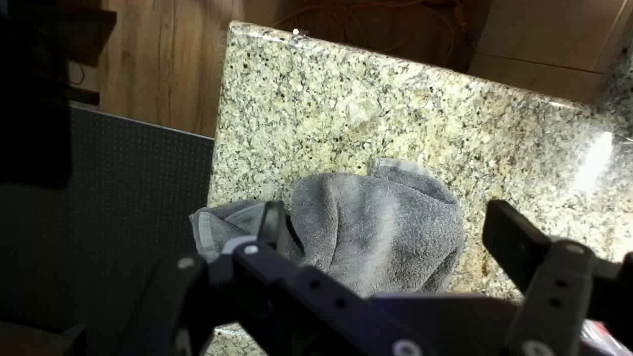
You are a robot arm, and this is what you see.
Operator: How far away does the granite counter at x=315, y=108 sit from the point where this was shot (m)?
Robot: 0.582 metres.
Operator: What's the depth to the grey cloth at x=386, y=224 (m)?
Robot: 0.573 metres.
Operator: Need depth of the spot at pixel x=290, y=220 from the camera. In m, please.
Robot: 0.586 metres.
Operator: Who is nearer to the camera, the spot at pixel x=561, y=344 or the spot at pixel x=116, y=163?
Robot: The spot at pixel x=561, y=344.
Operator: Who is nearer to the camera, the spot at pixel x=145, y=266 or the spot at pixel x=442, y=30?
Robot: The spot at pixel x=442, y=30.
